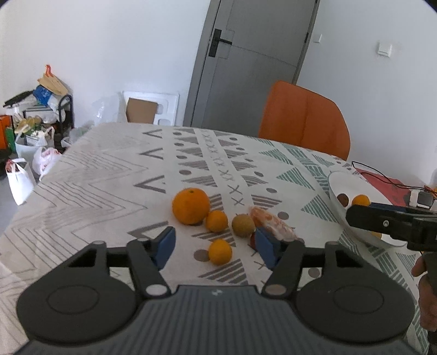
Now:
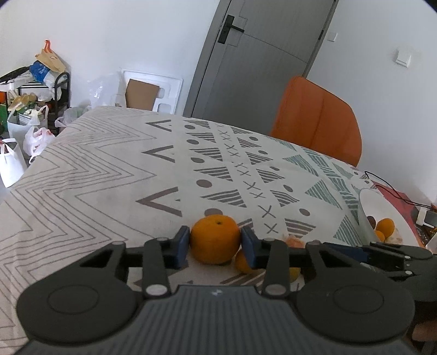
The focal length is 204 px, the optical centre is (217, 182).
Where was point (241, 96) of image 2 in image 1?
[236, 106]
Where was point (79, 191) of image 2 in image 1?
[91, 181]
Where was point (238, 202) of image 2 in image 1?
[211, 184]
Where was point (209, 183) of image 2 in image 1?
[189, 172]
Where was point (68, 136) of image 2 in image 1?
[79, 146]
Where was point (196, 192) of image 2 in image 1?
[178, 177]
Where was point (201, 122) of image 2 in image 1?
[188, 129]
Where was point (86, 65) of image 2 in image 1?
[87, 87]
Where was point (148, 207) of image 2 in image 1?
[142, 189]
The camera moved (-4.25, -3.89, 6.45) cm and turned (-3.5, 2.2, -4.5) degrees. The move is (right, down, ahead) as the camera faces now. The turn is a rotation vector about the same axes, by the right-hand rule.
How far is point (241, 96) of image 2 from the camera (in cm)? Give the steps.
Same point in image 1: (236, 106)
Lens distortion: too large to triangulate
Depth by eye: about 153.0 cm
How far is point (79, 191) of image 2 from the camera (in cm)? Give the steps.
Same point in image 1: (91, 181)
Lens distortion: too large to triangulate
Depth by eye: about 16.8 cm
